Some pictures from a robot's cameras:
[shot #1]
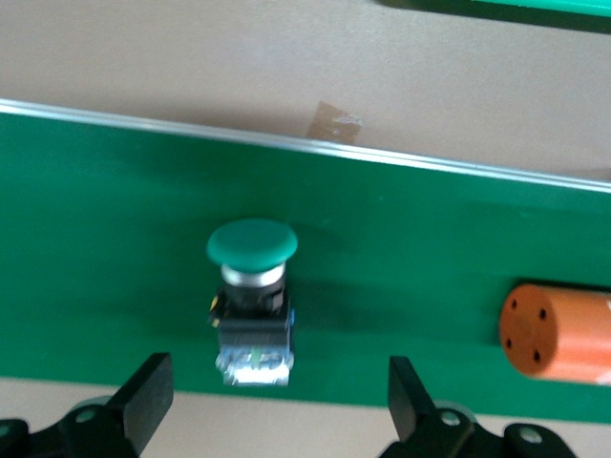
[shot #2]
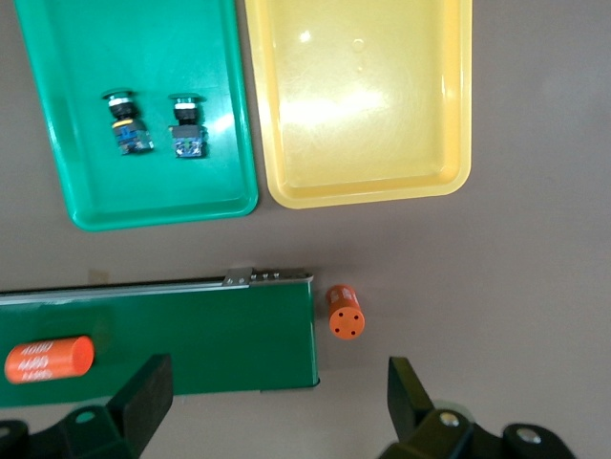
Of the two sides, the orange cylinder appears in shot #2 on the left.
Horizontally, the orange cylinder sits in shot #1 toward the right.
